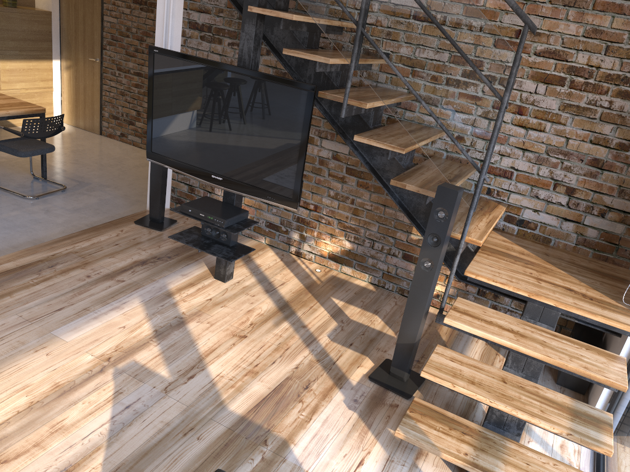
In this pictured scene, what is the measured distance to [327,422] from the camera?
278cm

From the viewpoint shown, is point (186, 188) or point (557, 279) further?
point (186, 188)

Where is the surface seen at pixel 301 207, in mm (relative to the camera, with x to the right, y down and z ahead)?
(-107, -298, 4395)

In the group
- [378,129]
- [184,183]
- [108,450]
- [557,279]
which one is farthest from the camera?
[184,183]

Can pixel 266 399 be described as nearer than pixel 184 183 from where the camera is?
Yes

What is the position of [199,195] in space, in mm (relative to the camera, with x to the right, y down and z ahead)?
(-1023, -437, 4839)

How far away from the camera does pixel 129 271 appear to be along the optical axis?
385 cm

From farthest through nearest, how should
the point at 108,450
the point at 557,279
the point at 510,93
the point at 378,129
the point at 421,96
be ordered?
the point at 378,129, the point at 557,279, the point at 421,96, the point at 510,93, the point at 108,450

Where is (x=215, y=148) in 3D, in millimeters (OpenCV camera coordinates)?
(-633, -609, 3456)

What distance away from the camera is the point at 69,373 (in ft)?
9.15

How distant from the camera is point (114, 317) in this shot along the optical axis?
3.31 metres

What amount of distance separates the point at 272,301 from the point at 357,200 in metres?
1.02

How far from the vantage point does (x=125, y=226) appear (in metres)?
4.52

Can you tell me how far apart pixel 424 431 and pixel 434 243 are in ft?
3.05

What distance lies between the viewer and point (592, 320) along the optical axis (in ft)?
9.31

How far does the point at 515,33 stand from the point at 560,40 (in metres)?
0.26

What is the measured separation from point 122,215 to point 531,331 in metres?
3.87

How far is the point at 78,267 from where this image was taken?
3.79 m

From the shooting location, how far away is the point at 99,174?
615 cm

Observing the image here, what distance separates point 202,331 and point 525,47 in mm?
2637

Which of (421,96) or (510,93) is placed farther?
(421,96)

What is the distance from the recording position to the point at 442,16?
261 centimetres

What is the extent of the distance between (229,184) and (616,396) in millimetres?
2549
